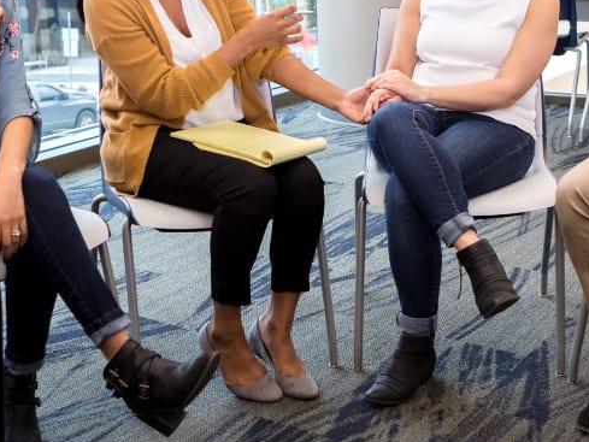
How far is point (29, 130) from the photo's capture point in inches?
84.5

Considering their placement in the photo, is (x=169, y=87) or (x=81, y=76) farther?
(x=81, y=76)

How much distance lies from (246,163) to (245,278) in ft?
0.88

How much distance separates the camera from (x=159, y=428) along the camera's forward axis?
2038 mm

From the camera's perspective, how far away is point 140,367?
2014mm

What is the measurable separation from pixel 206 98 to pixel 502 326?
3.53 ft

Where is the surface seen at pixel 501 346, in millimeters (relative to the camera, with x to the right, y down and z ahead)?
(554, 335, 2656)

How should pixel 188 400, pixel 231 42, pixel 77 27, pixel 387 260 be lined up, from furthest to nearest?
pixel 77 27 → pixel 387 260 → pixel 231 42 → pixel 188 400

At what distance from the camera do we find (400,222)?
2.36 meters

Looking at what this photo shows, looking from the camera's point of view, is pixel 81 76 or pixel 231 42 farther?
pixel 81 76

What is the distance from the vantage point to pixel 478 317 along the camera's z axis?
9.36ft

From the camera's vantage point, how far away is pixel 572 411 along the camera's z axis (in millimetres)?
2296

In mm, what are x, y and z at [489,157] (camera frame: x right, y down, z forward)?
(471, -155, 2391)

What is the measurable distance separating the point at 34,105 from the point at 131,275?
0.47m

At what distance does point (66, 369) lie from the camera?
8.47ft

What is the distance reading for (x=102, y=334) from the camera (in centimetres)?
204

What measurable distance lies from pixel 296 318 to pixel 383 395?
1.95 feet

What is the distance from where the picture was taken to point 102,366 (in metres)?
2.60

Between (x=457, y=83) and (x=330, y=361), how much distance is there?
2.61 feet

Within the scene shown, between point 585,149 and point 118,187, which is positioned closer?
point 118,187

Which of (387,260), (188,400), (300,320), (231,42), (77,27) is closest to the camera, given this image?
(188,400)

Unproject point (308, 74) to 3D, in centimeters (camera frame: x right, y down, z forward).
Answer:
(4, -40, 265)

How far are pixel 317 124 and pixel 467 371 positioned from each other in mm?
3230
